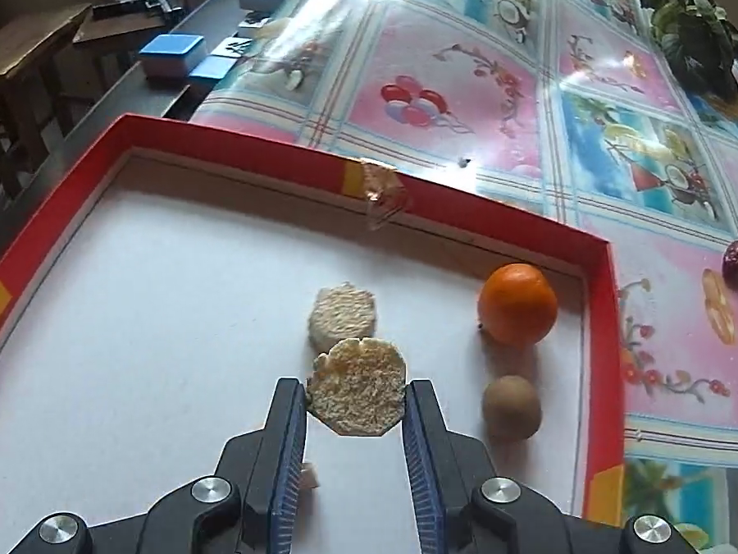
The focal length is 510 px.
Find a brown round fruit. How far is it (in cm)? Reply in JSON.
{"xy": [510, 405], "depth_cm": 17.7}
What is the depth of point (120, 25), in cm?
97.0
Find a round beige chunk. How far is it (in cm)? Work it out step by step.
Pixel: (355, 386)
Endpoints: (356, 338), (356, 435)
Span in pixels = 435 − 338 = 97 px
Real span ≈ 2.3 cm
Distance from the camera = focal length × real span / span in pixels = 510 × 2.3 / 97 = 12.1 cm
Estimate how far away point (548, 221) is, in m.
0.226
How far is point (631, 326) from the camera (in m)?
0.232
